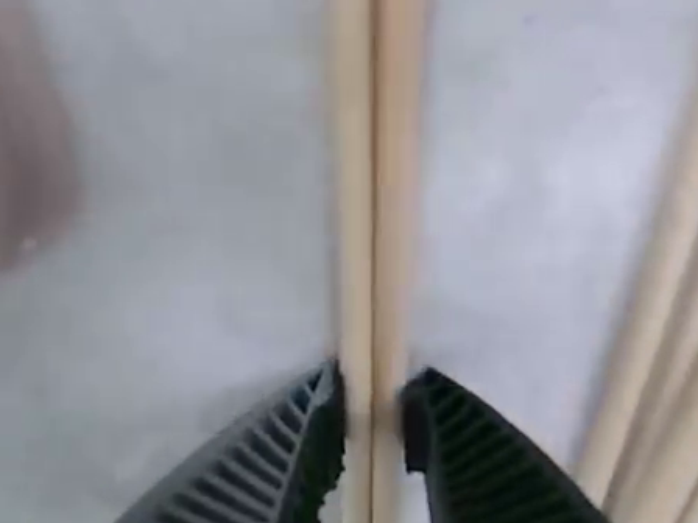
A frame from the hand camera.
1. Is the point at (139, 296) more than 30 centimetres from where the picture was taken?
no
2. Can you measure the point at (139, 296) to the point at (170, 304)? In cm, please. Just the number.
0.5
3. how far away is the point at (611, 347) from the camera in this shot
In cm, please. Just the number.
13.4
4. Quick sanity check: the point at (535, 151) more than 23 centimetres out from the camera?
no
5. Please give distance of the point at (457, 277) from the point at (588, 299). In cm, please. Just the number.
2.5
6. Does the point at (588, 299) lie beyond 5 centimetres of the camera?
yes
